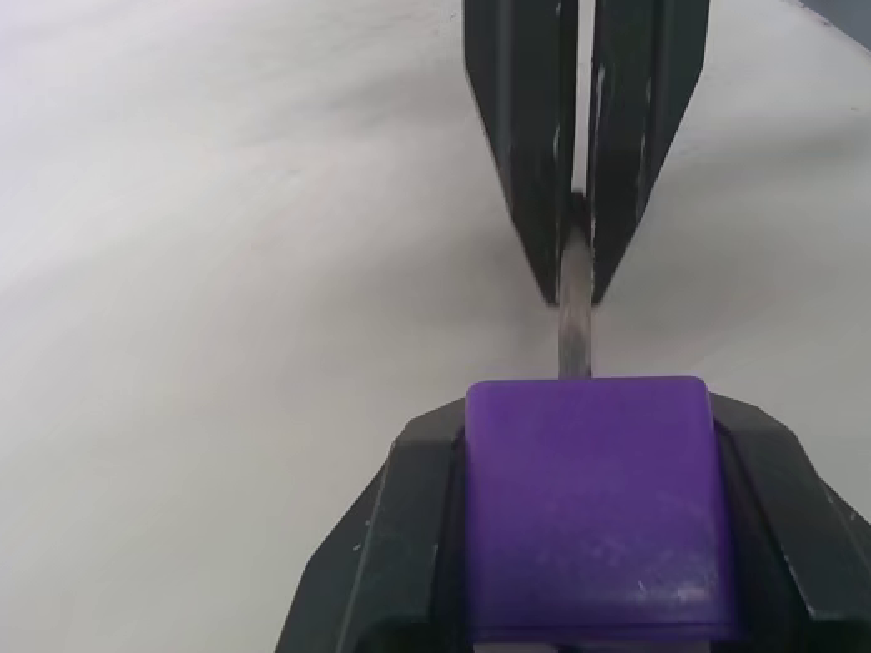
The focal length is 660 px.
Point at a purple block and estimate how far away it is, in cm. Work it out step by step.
Pixel: (593, 508)
Edges: (595, 380), (603, 642)
Apparent size = √((603 - 595)² + (642 - 380)²) = 262 px
True size ≈ 2.8 cm
Depth = focal length · true size / apparent size = 660 · 2.8 / 262 = 7.1 cm
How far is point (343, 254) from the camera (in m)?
0.130
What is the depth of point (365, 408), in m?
0.110
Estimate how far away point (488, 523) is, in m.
0.071
